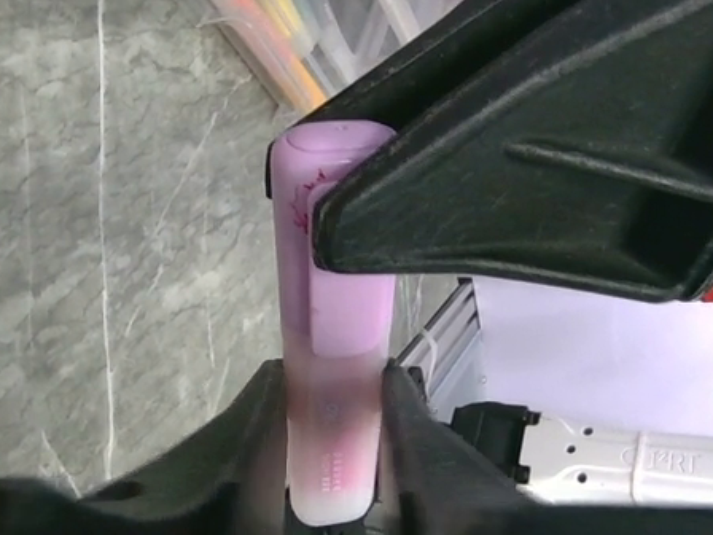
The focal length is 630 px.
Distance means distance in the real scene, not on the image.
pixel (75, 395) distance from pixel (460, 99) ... 274 mm.
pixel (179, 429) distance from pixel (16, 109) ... 191 mm.
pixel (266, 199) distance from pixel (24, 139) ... 176 mm.
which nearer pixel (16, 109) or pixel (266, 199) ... Pixel (16, 109).
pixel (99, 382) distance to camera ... 319 mm.
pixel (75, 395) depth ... 307 mm.
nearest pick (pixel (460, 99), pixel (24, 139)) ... Pixel (460, 99).
